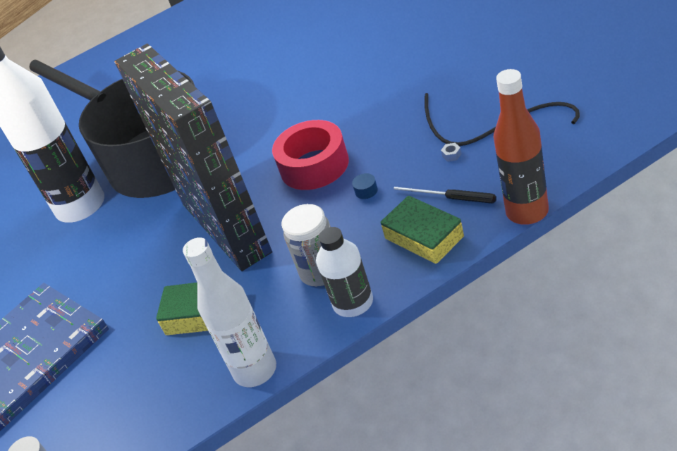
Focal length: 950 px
What is the depth value of the box @ (194, 154)? Use a full sentence. The range from the camera to the box @ (194, 154) is 1.23 m.
Along the camera's optical axis, how much farther is the spot at (483, 293) than the sponge @ (422, 229)? Use a full sentence. Along the optical axis, the spot at (483, 293) lies beyond the sponge @ (422, 229) by 1.17 m.
depth from camera for the spot at (173, 309)
Use a full sentence. The spot at (173, 309) is at a depth of 1.30 m.
